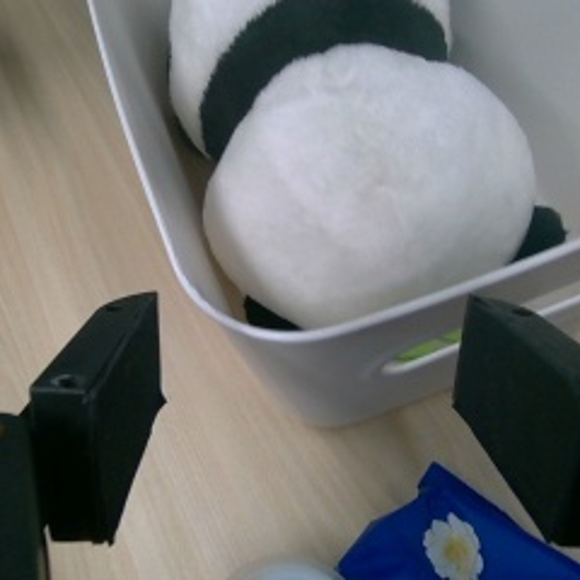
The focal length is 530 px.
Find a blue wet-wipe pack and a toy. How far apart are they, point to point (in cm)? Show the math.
Blue wet-wipe pack: pixel (448, 537), depth ≈ 18.5 cm
Toy: pixel (370, 194), depth ≈ 17.8 cm
Difference in the image plane ≈ 12.4 cm
Depth difference = 18.5 − 17.8 = 0.7 cm
Straight-line distance = √(difference in the image plane² + depth difference²) = √(12.4² + 0.7²) = 12.4 cm
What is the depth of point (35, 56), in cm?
43.3
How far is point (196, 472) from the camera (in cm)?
26.4
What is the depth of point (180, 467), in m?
0.266
